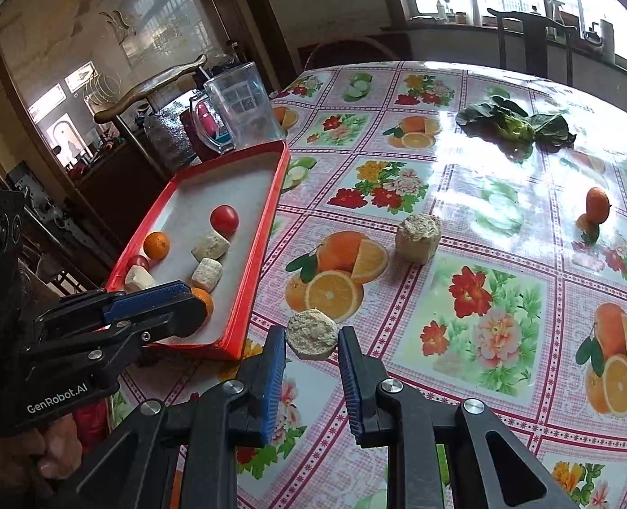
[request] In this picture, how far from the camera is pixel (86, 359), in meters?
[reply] 0.077m
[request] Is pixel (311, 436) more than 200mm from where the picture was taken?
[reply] No
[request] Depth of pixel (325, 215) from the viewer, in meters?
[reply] 0.274m
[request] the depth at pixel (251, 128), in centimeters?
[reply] 37.6cm
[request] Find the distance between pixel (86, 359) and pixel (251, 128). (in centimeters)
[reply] 37.8cm
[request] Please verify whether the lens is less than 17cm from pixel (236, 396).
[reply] Yes
